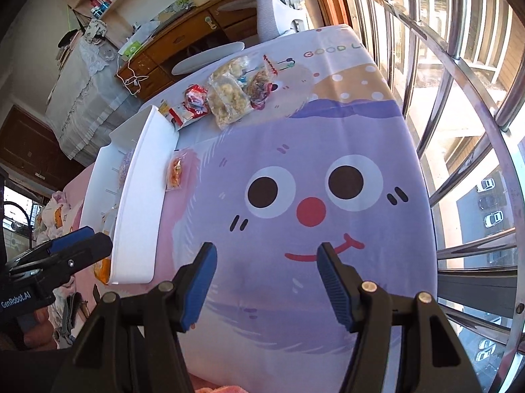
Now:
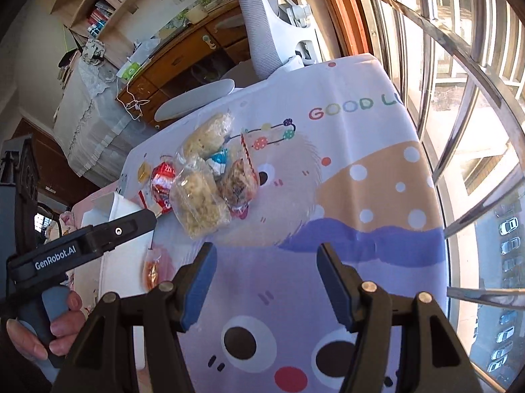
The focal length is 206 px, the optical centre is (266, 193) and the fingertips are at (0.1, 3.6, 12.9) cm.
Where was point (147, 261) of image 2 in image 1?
[172, 160]
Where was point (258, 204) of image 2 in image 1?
[272, 99]
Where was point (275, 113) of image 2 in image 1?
[279, 56]
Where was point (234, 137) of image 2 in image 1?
[249, 71]
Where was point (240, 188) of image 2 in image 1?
[262, 84]
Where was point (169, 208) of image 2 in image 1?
[200, 113]
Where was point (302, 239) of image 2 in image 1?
[305, 111]
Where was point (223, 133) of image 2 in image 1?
[243, 66]
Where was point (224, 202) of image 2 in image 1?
[248, 98]
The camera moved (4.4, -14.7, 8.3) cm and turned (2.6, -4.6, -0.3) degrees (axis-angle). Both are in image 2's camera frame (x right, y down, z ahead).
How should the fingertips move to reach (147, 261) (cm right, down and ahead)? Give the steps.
In image 1: (172, 160)
Lens distortion: too large to triangulate
Depth by eye: about 25.8 cm
Right of the camera: about -17.9 cm
Down from the camera: about 10.3 cm
Offset = (right, down, depth) - fingertips = (-17.9, 10.3, 25.8) - (0.1, 3.6, 12.9) = (-18.0, 6.7, 12.9) cm
Between the fingers? no
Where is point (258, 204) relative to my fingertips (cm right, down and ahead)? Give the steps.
In image 1: (272, 99)
Lens distortion: too large to triangulate
Depth by eye: about 22.4 cm
Right of the camera = (x - centre x) * depth / focal length = (258 - 266) * 22.4 / 206 = -0.9 cm
Down from the camera = (y - centre y) * depth / focal length = (204 - 193) * 22.4 / 206 = 1.2 cm
Offset = (right, down, depth) - fingertips = (-0.9, 1.2, 22.4) - (0.1, 3.6, 12.9) = (-1.0, -2.4, 9.5) cm
Between the fingers? no
